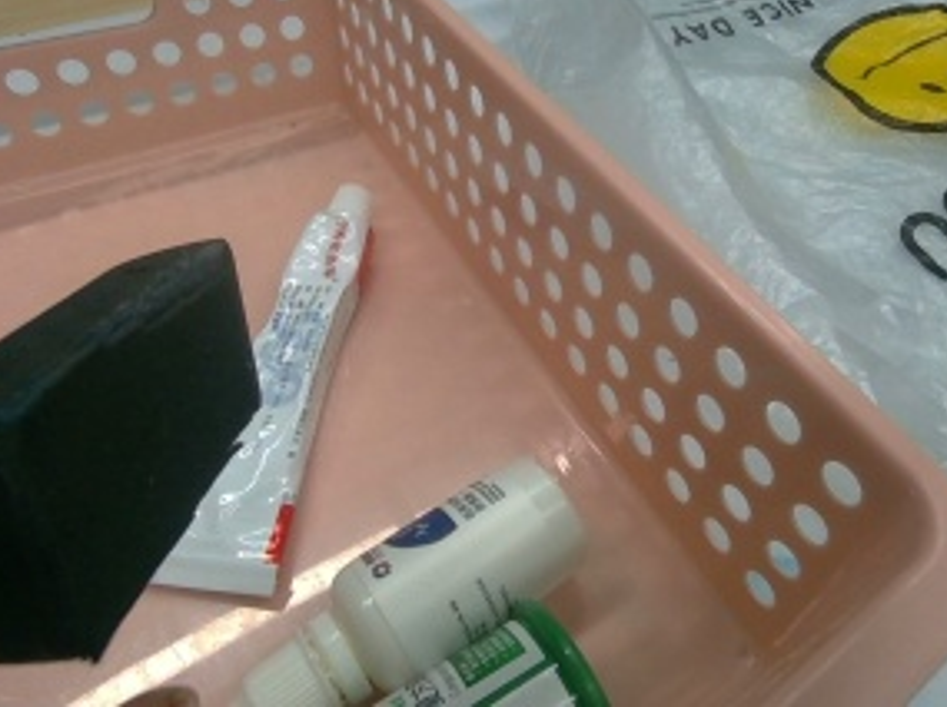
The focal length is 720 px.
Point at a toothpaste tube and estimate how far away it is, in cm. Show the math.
Position in the image: (284, 393)
Edge pixels: (211, 590), (368, 224)
Size in pixels = sqrt((368 - 211)**2 + (590 - 224)**2) = 398 px
True size ~ 11.7 cm
Distance = focal length * true size / size in pixels = 720 * 11.7 / 398 = 21.2 cm
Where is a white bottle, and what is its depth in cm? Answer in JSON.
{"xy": [453, 565], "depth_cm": 15.1}
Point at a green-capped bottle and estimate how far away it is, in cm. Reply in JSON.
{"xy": [520, 665], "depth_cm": 13.4}
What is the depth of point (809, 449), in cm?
13.3
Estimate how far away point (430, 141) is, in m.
0.24
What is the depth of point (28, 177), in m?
0.26
